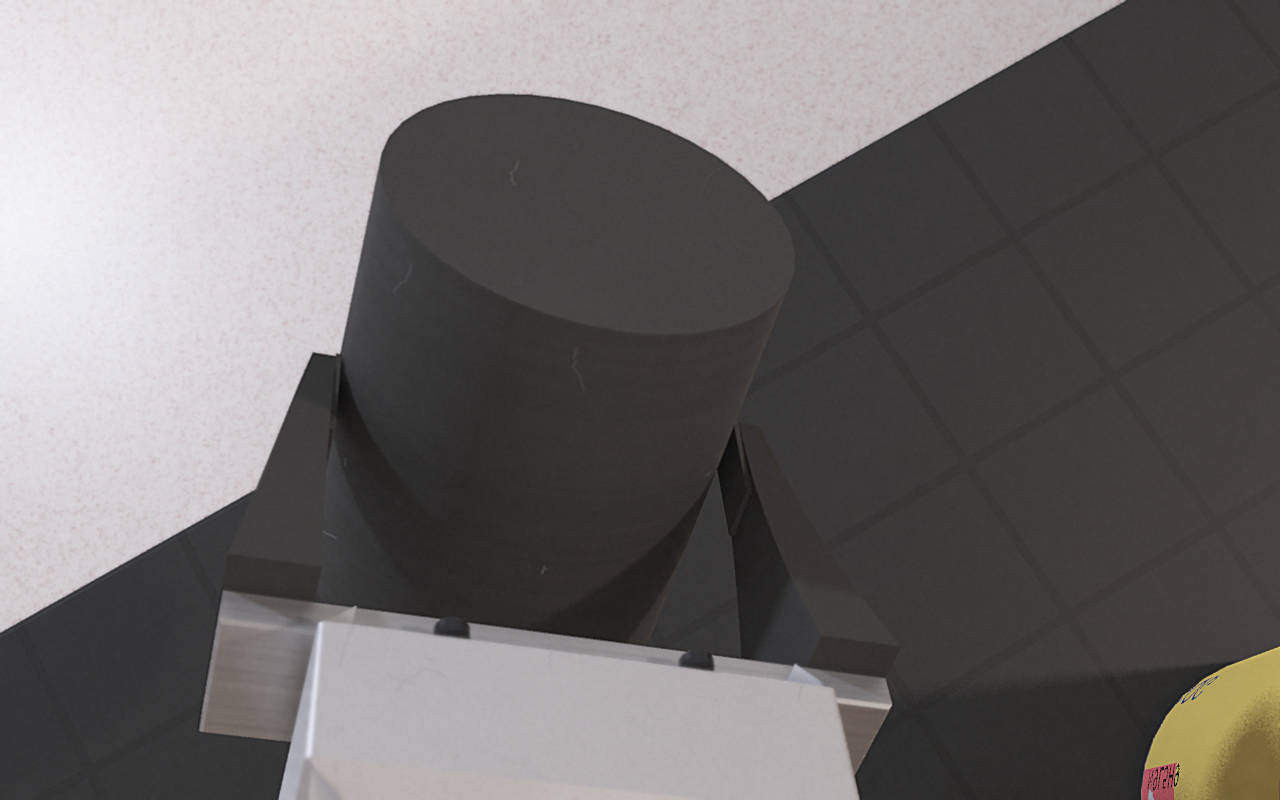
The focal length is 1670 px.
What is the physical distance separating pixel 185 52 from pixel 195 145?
0.250 feet

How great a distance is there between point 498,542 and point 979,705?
0.18 m

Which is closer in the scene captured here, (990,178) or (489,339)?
(489,339)

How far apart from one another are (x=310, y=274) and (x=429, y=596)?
94.8cm

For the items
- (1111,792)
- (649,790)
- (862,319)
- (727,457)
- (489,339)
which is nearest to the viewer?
(649,790)

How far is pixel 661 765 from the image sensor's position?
0.21m

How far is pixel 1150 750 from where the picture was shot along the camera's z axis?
39.6 centimetres

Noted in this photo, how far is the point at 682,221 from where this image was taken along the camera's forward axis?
0.27 m

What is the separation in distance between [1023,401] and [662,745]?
0.785 ft

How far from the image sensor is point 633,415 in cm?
25.2

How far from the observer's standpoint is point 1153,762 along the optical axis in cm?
38.9

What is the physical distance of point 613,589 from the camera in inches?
10.98

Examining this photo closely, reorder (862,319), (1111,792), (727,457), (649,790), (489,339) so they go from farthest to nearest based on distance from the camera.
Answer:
(862,319) > (1111,792) > (727,457) > (489,339) > (649,790)

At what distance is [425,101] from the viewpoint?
4.035ft

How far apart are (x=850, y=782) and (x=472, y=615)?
3.28 inches

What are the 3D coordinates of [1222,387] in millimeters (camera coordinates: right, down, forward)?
(148, -3, 426)

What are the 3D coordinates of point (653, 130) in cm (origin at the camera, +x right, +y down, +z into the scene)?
(0.2, -4.7, 29.3)

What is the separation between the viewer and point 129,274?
3.920 ft

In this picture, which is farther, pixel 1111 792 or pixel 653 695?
pixel 1111 792

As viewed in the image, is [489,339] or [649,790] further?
[489,339]

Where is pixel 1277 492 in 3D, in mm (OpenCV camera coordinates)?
(159, 23, 418)

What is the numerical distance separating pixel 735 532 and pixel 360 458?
0.209 feet

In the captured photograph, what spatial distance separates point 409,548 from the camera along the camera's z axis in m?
0.27
